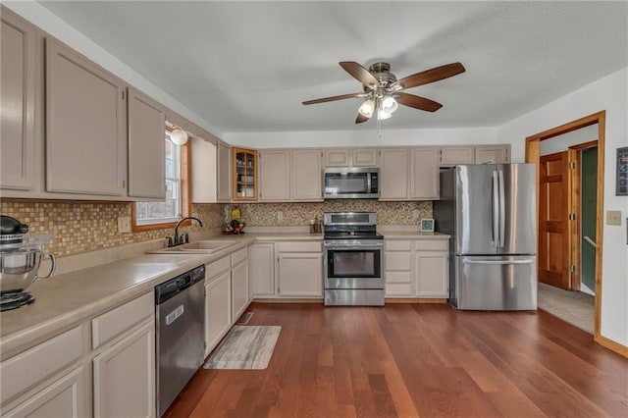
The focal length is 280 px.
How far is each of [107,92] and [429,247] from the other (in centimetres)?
357

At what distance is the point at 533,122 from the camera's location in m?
3.41

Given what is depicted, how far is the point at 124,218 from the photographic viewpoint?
2.23 meters

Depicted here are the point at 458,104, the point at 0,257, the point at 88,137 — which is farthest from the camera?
the point at 458,104

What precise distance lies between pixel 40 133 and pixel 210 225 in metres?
2.57

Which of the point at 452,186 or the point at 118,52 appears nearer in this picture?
the point at 118,52

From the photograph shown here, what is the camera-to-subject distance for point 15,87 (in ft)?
3.85

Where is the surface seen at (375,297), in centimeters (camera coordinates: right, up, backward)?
(78, -113, -358)

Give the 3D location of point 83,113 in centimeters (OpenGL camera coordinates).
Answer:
(-122, 51, -150)

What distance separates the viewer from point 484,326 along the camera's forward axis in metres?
2.98

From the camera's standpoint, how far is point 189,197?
3.30 metres

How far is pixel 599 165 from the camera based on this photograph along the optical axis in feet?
8.50

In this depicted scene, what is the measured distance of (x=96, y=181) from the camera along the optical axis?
158 cm

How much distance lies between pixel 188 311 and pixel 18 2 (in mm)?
2016

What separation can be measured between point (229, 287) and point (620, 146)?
367cm

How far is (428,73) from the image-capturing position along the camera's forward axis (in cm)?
183

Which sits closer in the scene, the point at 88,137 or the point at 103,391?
the point at 103,391

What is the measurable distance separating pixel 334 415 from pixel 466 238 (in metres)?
2.59

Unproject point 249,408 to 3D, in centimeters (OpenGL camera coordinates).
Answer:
(-41, -127, -179)

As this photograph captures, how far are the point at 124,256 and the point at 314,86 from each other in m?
2.15

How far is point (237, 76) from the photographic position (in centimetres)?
242

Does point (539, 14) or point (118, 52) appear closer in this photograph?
point (539, 14)

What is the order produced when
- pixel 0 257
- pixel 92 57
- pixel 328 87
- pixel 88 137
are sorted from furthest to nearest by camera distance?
pixel 328 87 → pixel 92 57 → pixel 88 137 → pixel 0 257
